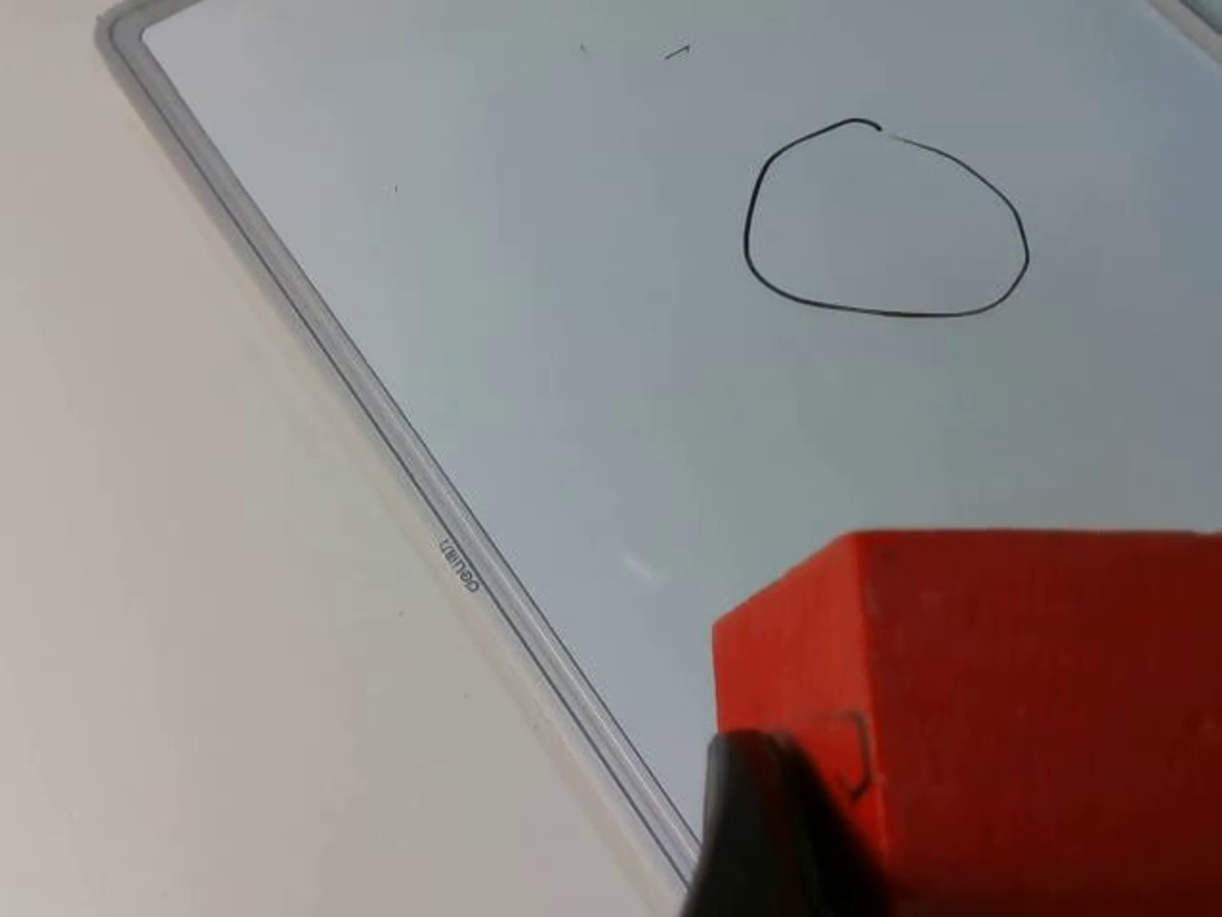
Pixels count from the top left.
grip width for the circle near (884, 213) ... 11 cm
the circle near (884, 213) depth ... 46 cm
